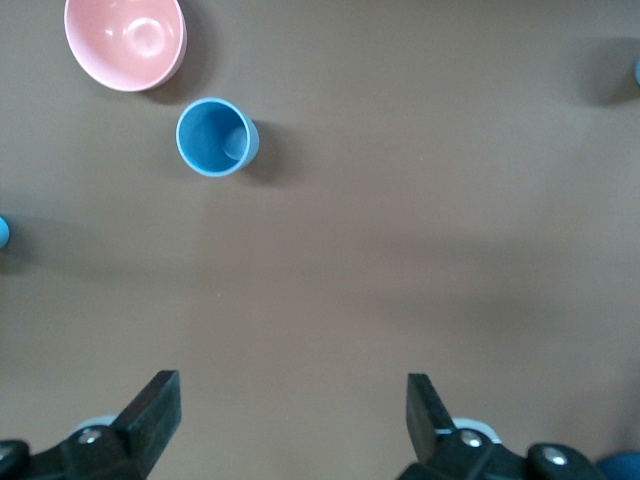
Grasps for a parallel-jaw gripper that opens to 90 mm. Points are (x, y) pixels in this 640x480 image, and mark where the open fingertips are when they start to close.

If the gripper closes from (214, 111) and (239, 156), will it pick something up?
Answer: No

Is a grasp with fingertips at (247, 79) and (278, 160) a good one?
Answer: No

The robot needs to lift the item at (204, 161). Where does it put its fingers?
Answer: [[217, 179], [220, 95]]

